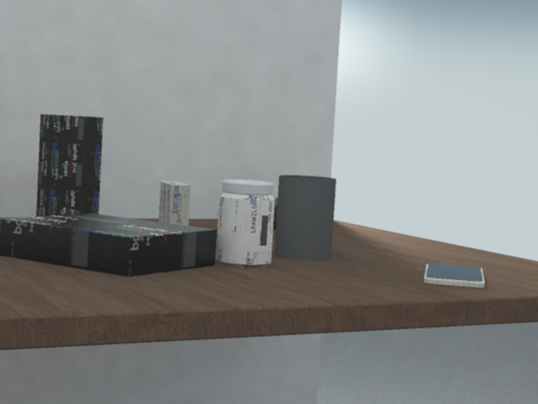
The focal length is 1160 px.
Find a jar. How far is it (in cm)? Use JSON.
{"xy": [245, 224], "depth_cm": 143.1}
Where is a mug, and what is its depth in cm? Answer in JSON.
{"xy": [305, 217], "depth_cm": 154.9}
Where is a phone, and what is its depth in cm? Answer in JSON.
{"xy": [454, 275], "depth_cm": 142.8}
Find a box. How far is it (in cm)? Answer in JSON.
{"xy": [108, 243], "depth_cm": 132.8}
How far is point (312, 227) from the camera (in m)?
1.551
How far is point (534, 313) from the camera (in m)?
1.346
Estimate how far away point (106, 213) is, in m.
1.994
